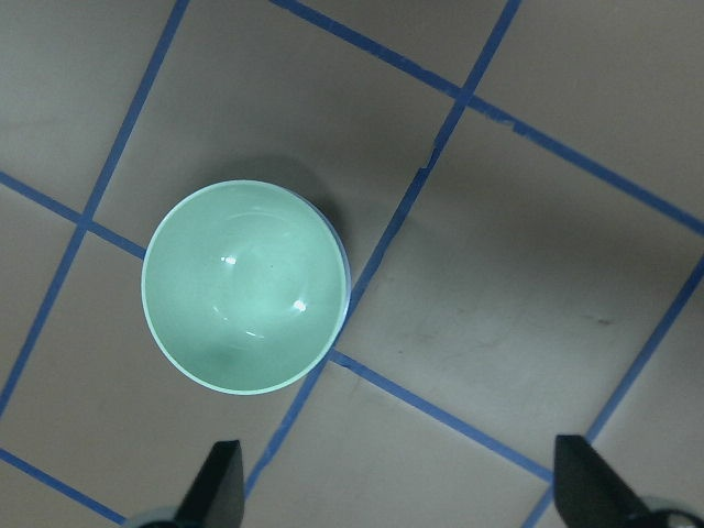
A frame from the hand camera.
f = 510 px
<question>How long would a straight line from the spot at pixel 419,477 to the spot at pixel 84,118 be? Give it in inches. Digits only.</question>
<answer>16.8</answer>
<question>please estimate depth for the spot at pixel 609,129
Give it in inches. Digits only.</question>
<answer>16.0</answer>
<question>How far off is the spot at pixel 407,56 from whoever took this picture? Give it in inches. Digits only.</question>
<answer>16.1</answer>
